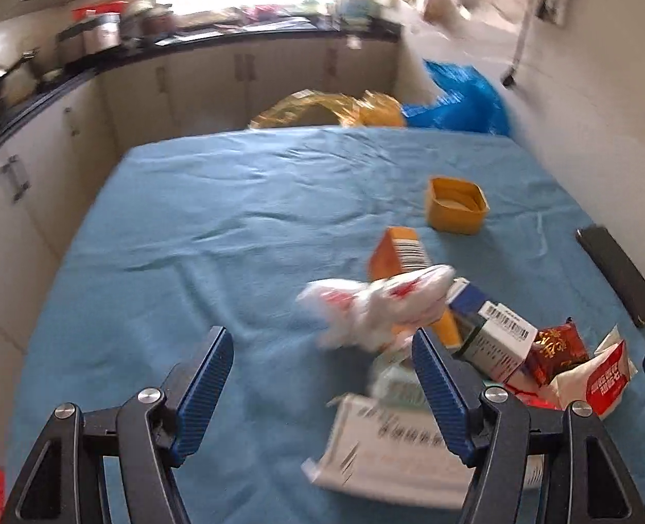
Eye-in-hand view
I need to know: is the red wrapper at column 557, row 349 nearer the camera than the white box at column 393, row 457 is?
no
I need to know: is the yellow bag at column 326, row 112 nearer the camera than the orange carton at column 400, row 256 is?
no
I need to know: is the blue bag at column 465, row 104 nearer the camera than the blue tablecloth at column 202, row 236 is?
no
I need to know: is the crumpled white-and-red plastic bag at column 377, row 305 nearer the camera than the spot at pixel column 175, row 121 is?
yes
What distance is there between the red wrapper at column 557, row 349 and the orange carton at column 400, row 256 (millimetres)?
148 mm
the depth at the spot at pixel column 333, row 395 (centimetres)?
19.7 cm
